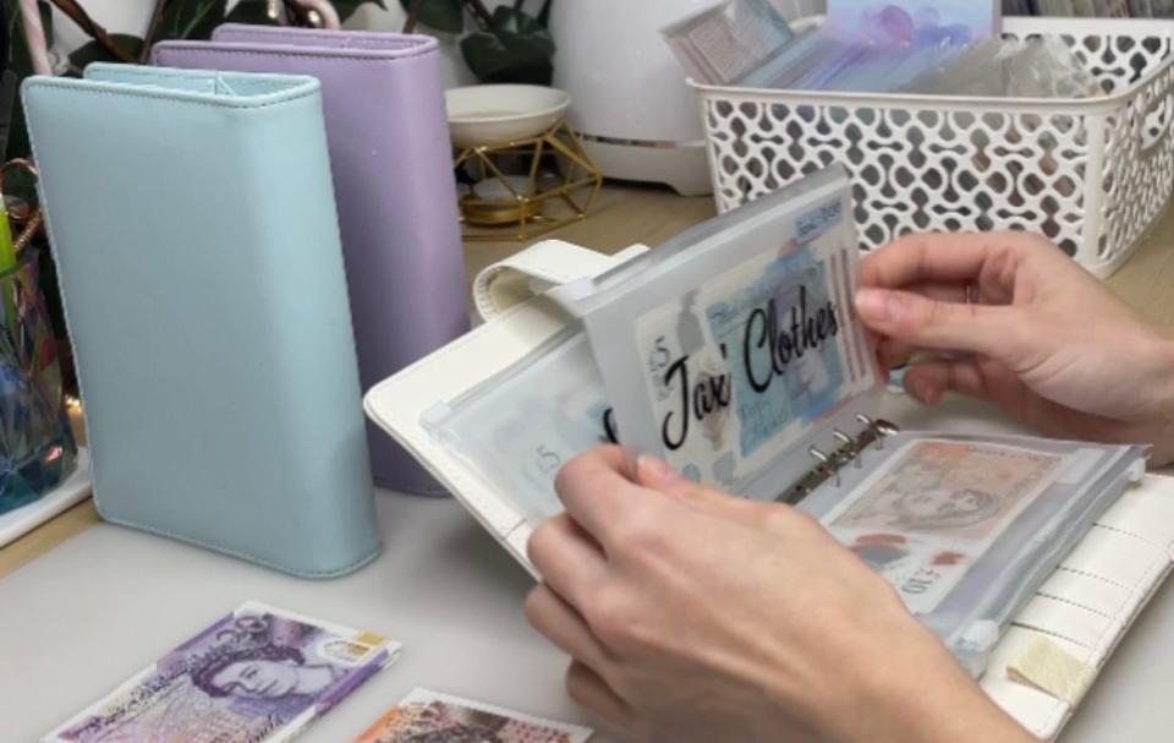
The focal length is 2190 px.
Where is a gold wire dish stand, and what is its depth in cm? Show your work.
Pixel: (536, 189)
Edges: (461, 208), (594, 164)
Size in the image = √((594 − 461)² + (208 − 164)²) = 140 px
Actual size ≈ 7.9 cm
Distance from the camera = focal length × actual size / size in the image = 2190 × 7.9 / 140 = 123.6 cm
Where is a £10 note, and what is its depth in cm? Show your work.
Pixel: (938, 511)
Edges: (857, 555), (1055, 454)
Size in the image = √((1055 − 857)² + (555 − 454)²) = 222 px
Actual size ≈ 8.3 cm
Distance from the camera = focal length × actual size / size in the image = 2190 × 8.3 / 222 = 81.9 cm
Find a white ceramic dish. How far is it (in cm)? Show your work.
Pixel: (502, 113)
Edges: (449, 119), (570, 103)
Size in the image = √((570 − 449)² + (119 − 103)²) = 122 px
Actual size ≈ 6.8 cm
Distance from the camera = focal length × actual size / size in the image = 2190 × 6.8 / 122 = 122.1 cm
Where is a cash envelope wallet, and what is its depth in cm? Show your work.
Pixel: (207, 310)
Edges: (141, 67), (287, 571)
Size in the image = √((287 − 141)² + (571 − 67)²) = 525 px
Actual size ≈ 19.4 cm
Distance from the camera = focal length × actual size / size in the image = 2190 × 19.4 / 525 = 80.9 cm
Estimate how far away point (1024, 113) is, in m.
1.023
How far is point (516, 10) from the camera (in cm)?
130.1
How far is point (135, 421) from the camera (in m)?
0.854
